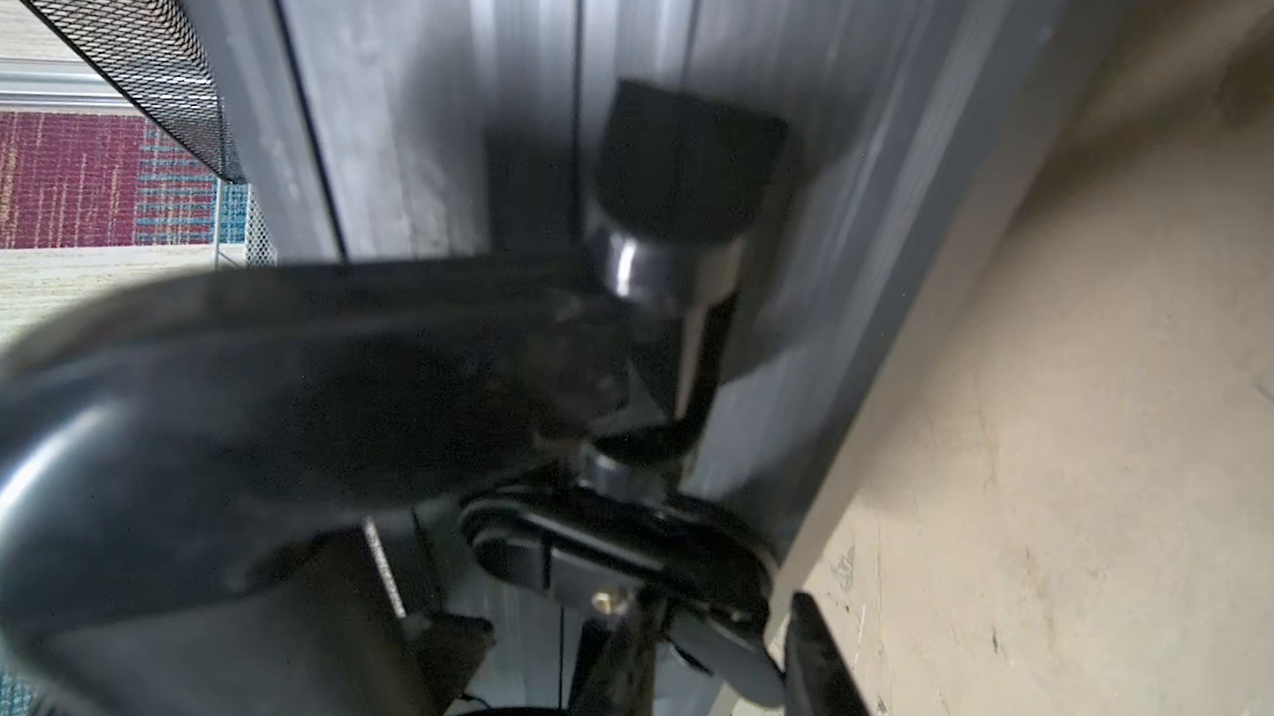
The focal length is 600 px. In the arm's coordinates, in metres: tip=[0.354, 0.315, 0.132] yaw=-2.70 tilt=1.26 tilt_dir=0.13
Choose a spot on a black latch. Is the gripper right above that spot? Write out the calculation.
Black latch: pixel (613, 551)
Spot straight below the gripper: (721, 618)
Error right in the image ≈ -0.009 m
Error up in the image ≈ 0.009 m
Image right, in the arm's axes = (cos(yaw), sin(yaw)) = (cos(-2.70), sin(-2.70)) = (-0.904, -0.427)
Image up, in the arm's axes = (-sin(yaw), cos(yaw)) = (0.427, -0.904)
Move = error right · image right + error up · image up = -0.009 · (-0.904, -0.427) + 0.009 · (0.427, -0.904) = (0.012, -0.004) m
Target = tip + move = (0.354, 0.315) + (0.012, -0.004) = (0.366, 0.311) m
Length of the move = √(0.012² + (-0.004)²) = 0.013 m
Lined up (within 0.02 m)? 0.013 < 0.02, so yes
